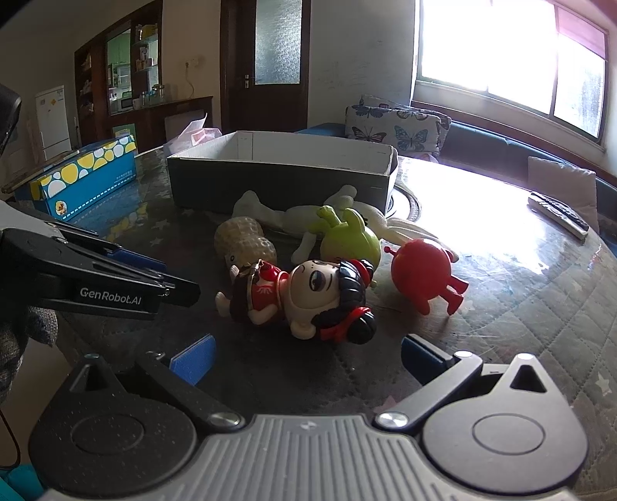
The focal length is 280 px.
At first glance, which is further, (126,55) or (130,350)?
(126,55)

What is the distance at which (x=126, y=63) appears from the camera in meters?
2.83

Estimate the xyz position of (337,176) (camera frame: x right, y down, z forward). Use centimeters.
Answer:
(3.0, -9.0, 27.7)

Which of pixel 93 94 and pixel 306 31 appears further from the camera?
pixel 93 94

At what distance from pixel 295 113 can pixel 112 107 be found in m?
3.29

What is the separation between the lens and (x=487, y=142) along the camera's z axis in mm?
1499

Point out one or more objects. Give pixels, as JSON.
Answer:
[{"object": "window", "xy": [509, 54]}]

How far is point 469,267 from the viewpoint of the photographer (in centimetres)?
26.7

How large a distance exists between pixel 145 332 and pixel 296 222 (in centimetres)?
17.4

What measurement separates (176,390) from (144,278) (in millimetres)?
87

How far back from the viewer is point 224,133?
2.35 metres

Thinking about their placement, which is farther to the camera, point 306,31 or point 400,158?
point 306,31

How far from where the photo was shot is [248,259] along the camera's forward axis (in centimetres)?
21.7

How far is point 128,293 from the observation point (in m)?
0.12

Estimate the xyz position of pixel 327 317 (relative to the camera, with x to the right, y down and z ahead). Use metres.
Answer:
(0.011, 0.029, 0.159)

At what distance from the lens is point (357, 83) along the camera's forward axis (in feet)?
5.80

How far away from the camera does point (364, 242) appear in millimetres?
212

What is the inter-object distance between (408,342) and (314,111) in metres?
2.25
